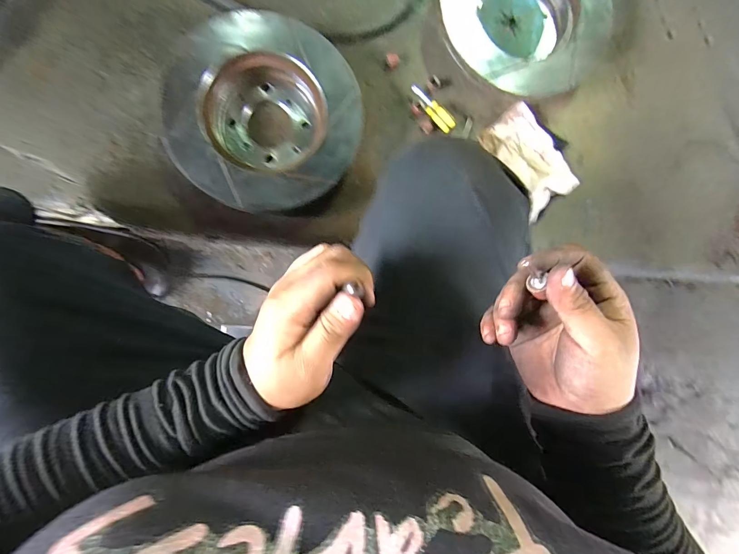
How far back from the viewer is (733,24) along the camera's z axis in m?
0.59

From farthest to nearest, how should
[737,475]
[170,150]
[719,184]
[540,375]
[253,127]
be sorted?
[737,475]
[719,184]
[253,127]
[170,150]
[540,375]

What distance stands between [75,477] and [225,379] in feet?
0.30

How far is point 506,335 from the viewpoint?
0.748 ft

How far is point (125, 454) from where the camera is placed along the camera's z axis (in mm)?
211

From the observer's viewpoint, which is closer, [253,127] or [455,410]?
[455,410]

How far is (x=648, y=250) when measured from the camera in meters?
0.58

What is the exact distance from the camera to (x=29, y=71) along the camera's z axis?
1.539ft

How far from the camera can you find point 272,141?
504 millimetres

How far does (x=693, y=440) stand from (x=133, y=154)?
1.29 m

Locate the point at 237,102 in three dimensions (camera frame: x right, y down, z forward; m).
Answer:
(-0.182, -0.242, 0.491)

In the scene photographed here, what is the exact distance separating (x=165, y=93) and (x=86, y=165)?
148mm

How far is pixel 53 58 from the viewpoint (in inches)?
18.60

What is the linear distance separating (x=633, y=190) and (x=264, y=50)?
0.60m

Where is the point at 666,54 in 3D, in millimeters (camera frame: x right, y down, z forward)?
(488, -366, 581)

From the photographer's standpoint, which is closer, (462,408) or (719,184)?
(462,408)

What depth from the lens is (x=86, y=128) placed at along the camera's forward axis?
47.4cm

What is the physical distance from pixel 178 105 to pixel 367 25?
0.30m

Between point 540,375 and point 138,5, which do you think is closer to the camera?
point 540,375

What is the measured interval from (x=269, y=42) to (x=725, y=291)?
114.0 centimetres

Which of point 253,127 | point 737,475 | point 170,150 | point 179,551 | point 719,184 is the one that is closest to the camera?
point 179,551

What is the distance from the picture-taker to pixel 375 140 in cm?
52.4

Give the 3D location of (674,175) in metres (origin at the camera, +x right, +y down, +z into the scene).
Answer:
(0.504, -0.168, 0.584)
